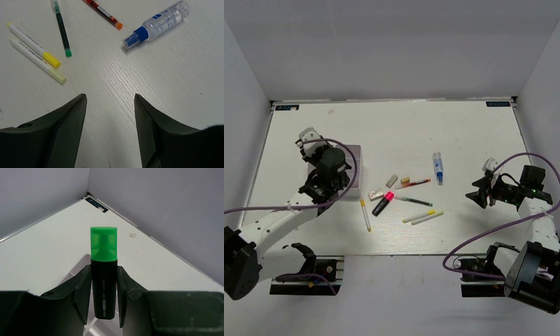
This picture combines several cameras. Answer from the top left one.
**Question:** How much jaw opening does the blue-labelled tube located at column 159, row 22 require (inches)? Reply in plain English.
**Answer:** The blue-labelled tube located at column 159, row 22 measures 1.2 inches across.

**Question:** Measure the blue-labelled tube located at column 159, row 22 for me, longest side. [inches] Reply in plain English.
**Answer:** The estimate for the length of the blue-labelled tube located at column 159, row 22 is 5.2 inches.

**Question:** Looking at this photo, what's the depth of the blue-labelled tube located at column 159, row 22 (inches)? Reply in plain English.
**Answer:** From the viewpoint of this photo, the blue-labelled tube located at column 159, row 22 is 10.2 inches away.

